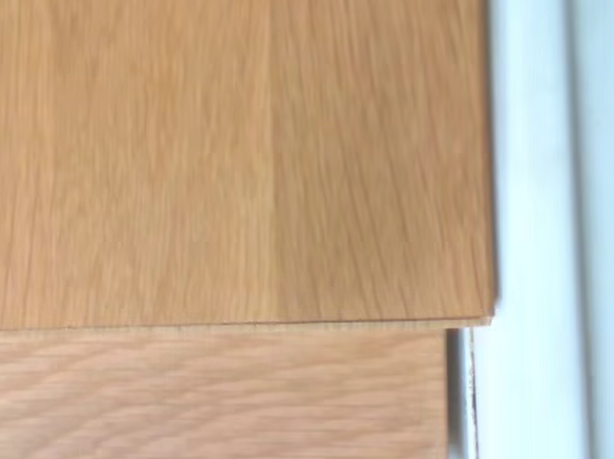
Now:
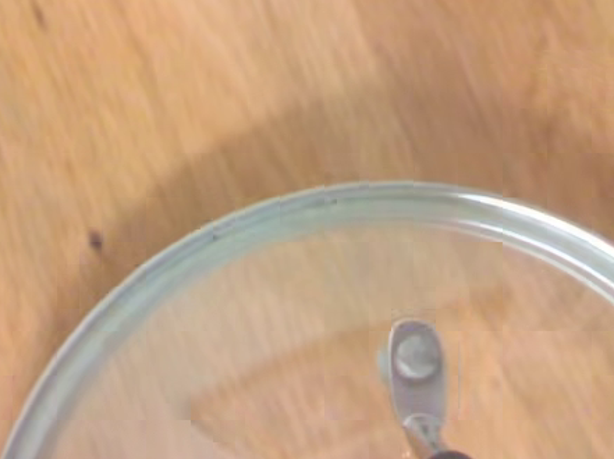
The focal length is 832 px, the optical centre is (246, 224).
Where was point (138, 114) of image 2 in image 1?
out of view
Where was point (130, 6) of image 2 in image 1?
out of view
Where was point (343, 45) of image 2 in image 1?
out of view
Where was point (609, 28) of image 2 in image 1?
out of view
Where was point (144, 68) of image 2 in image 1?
out of view
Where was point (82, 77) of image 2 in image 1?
out of view
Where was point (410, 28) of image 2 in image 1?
out of view
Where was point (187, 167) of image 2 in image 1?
out of view
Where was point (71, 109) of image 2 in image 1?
out of view
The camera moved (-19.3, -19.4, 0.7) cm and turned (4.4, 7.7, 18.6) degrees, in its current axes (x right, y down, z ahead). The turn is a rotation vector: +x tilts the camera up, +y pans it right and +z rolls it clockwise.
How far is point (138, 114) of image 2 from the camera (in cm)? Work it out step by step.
Same point in image 1: out of view, so can't triangulate
Estimated depth: about 23.9 cm
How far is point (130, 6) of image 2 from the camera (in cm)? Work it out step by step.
Same point in image 1: out of view, so can't triangulate
Estimated depth: about 24.3 cm
